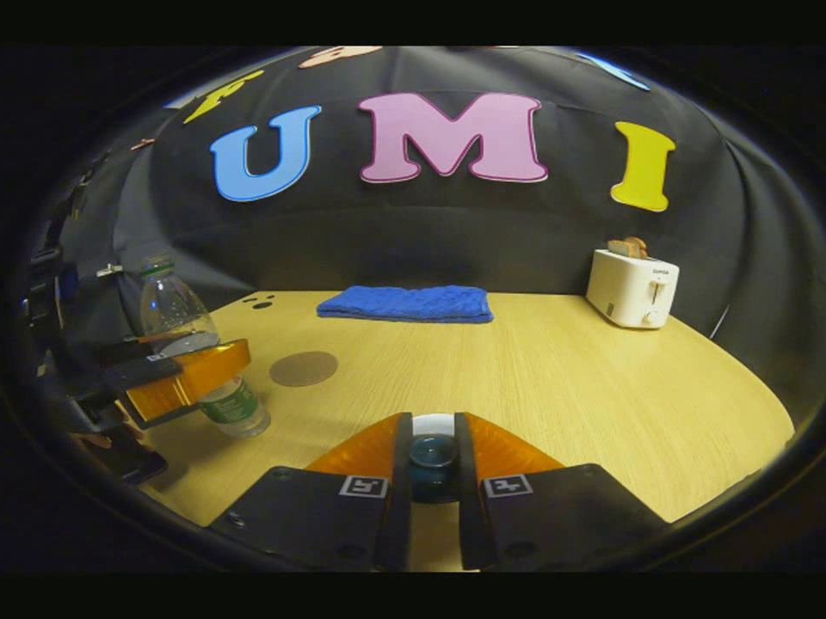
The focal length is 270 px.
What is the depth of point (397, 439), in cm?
11.0
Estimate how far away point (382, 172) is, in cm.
53.4
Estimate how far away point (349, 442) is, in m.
0.11
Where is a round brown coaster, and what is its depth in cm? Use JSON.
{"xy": [305, 368], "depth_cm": 37.8}
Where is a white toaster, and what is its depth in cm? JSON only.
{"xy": [631, 286], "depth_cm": 44.3}
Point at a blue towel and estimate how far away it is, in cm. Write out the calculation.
Location: (447, 303)
Edges: (324, 302), (488, 304)
Apparent size = sqrt((488 - 324)**2 + (304 - 302)**2) = 164 px
Real size ~ 36.8 cm
Depth = focal length * real size / apparent size = 270 * 36.8 / 164 = 60.6 cm
